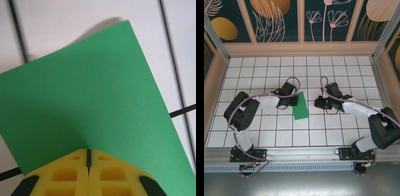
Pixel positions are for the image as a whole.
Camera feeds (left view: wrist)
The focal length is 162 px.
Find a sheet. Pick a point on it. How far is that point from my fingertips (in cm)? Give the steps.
Where the fingertips would meet: at (89, 157), depth ≈ 9.4 cm
Sheet: at (79, 102), depth ≈ 9.3 cm
Ahead = object depth − fingertip depth = 9.3 − 9.4 = -0.1 cm
Right of the fingertips ≈ -0.6 cm
Down from the fingertips ≈ -3.2 cm
Total distance = √(ahead² + right² + down²) = √((-0.1)² + (-0.6)² + (-3.2)²) = 3.3 cm
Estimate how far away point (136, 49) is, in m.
0.10
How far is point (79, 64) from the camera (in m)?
0.10
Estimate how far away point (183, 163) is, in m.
0.12
